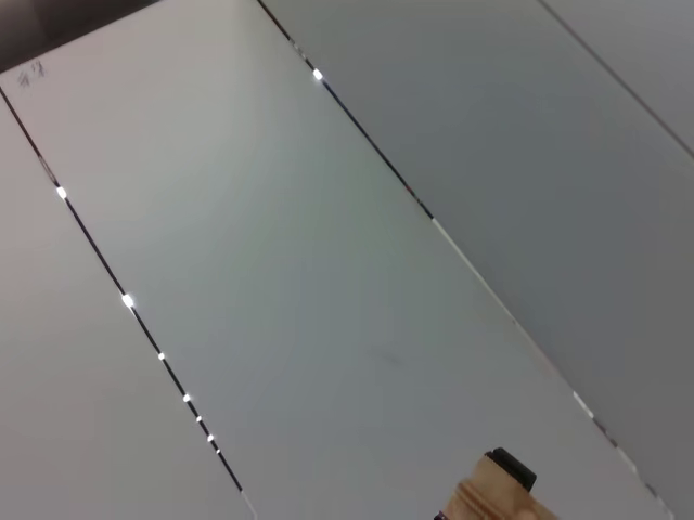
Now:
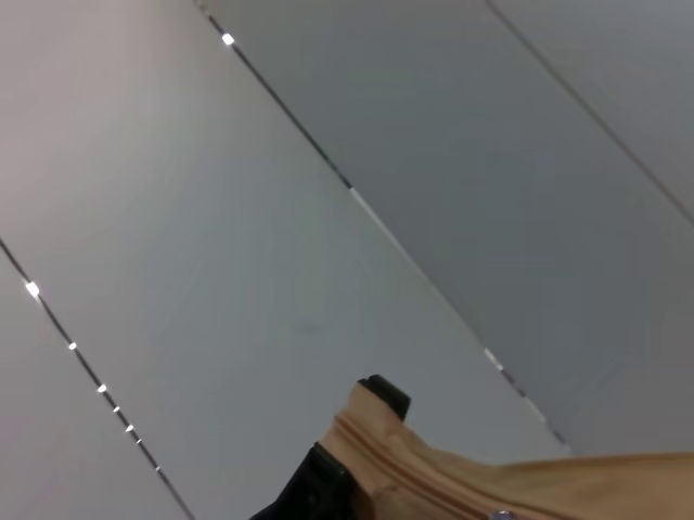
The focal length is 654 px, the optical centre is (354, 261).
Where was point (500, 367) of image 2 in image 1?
[591, 414]
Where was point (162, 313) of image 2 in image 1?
[252, 341]
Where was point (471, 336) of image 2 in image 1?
[559, 382]
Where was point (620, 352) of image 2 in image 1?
out of view
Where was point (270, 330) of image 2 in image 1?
[355, 364]
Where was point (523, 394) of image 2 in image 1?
[615, 444]
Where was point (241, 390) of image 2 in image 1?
[324, 422]
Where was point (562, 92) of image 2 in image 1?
[669, 138]
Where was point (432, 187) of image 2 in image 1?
[524, 229]
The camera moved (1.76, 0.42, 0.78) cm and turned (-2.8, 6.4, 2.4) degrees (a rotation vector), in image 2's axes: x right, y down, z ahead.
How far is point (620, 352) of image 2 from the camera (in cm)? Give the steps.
In image 1: out of view, so can't triangulate
Estimated depth ≈ 68.6 cm
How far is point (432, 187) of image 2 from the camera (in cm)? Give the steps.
In image 1: (524, 229)
Lens distortion: small
Without the rotation = (524, 229) rotated by (2.8, -6.4, -2.4) degrees = (446, 192)
Shift in x = 446 - 432 = 14 px
Pixels from centre = 446 - 354 = 92 px
Depth = (focal length × move right - pixels from centre × move ahead) / shift = (654 × 1.76 - 92 × 0.78) / 14 = (1151.04 - 71.76) / 14 = 1079.28 / 14 = 77.1 cm
